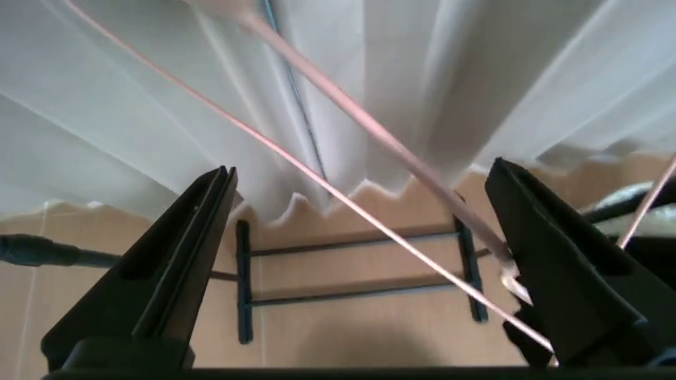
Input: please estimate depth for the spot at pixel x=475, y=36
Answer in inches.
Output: Measured from the camera, the spot at pixel x=475, y=36 is 22.3 in away.
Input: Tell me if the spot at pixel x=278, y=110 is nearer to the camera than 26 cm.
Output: no
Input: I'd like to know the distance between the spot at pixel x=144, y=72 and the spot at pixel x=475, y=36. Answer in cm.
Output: A straight line from the spot at pixel x=144, y=72 to the spot at pixel x=475, y=36 would be 52.0 cm long.
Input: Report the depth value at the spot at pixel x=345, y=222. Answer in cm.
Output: The spot at pixel x=345, y=222 sits 120.8 cm from the camera.
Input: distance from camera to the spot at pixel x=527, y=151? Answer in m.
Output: The camera is separated from the spot at pixel x=527, y=151 by 0.997 m.
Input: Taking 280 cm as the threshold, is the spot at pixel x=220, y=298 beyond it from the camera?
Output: no
